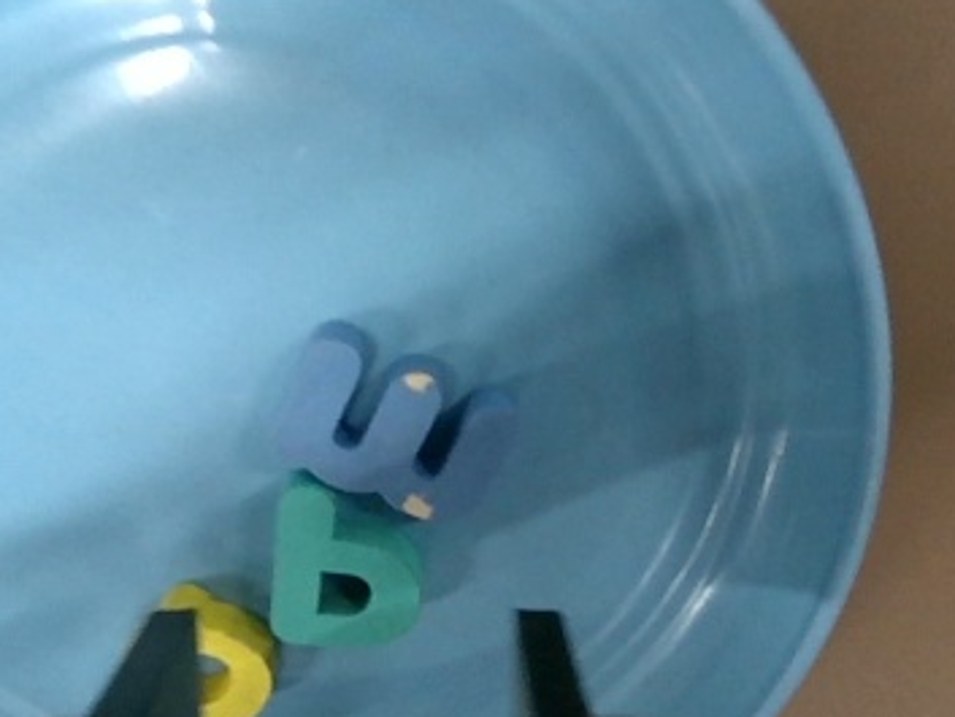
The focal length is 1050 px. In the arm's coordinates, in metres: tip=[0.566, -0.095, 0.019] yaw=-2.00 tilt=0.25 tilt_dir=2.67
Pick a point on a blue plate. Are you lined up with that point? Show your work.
Blue plate: at (101, 52)
Spot straight below the gripper: (359, 605)
Error right in the image: about -0.036 m
Error up in the image: about 0.093 m
Image right, in the arm's axes = (cos(yaw), sin(yaw)) = (cos(-2.00), sin(-2.00)) = (-0.416, -0.909)
Image up, in the arm's axes = (-sin(yaw), cos(yaw)) = (0.909, -0.416)
Move = error right * image right + error up * image up = -0.036 * (-0.416, -0.909) + 0.093 * (0.909, -0.416) = (0.100, -0.006) m
New position = tip + move = (0.566, -0.095) + (0.100, -0.006) = (0.666, -0.101) m
Length of the move = sqrt(0.100^2 + (-0.006)^2) = 0.100 m
Lined up (within 0.02 m)? 0.100 >= 0.02, so no
